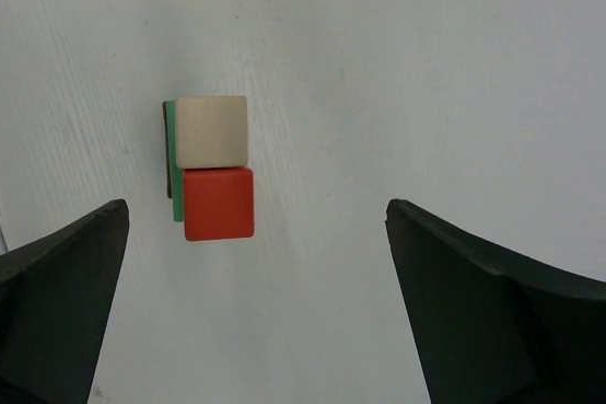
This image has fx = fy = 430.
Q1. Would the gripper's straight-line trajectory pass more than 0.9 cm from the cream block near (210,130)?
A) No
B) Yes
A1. B) Yes

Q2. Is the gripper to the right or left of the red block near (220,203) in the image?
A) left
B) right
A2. B) right

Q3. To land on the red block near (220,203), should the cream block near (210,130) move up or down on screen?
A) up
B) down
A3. B) down

